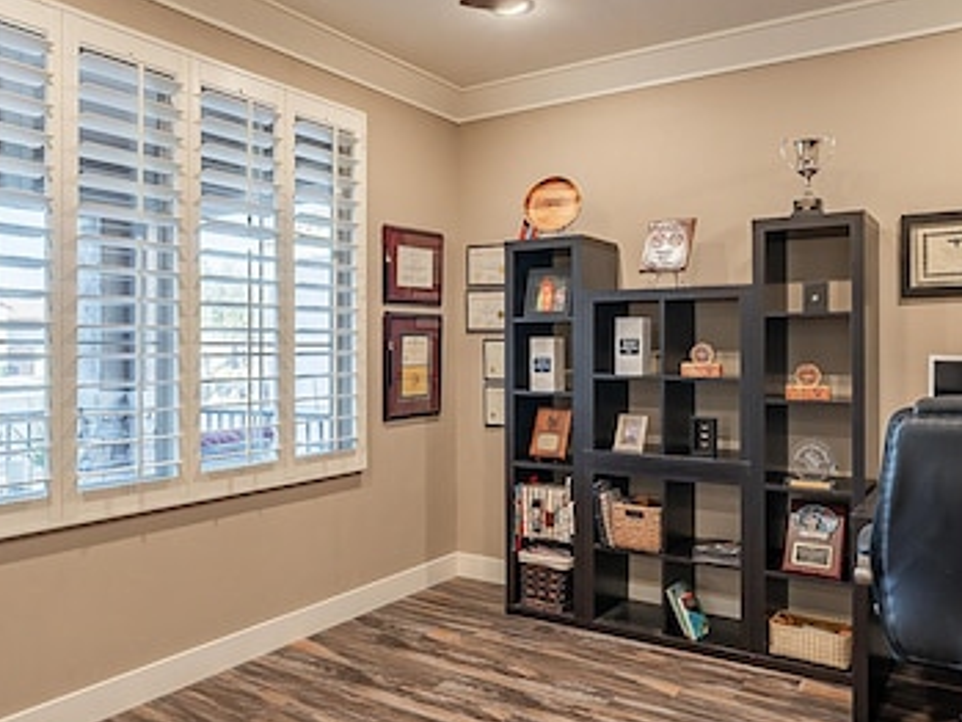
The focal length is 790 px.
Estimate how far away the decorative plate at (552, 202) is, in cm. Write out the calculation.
Edge pixels: (552, 175), (552, 234)
Physical size ≈ 30.6 cm
Size in the image = 234 - 175 = 59 px
Distance = focal length · physical size / size in the image = 790 · 30.6 / 59 = 409.7 cm
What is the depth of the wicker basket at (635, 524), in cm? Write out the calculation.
Edge pixels: (608, 527), (662, 527)
Physical size ≈ 25.1 cm
Size in the image = 662 - 608 = 54 px
Distance = focal length · physical size / size in the image = 790 · 25.1 / 54 = 367.2 cm
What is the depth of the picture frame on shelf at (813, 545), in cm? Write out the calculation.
Edge pixels: (813, 503), (813, 576)
Physical size ≈ 29.8 cm
Size in the image = 576 - 503 = 73 px
Distance = focal length · physical size / size in the image = 790 · 29.8 / 73 = 322.5 cm
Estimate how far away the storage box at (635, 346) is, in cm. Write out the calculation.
Edge pixels: (632, 316), (632, 376)
Physical size ≈ 28.7 cm
Size in the image = 376 - 316 = 60 px
Distance = focal length · physical size / size in the image = 790 · 28.7 / 60 = 377.9 cm
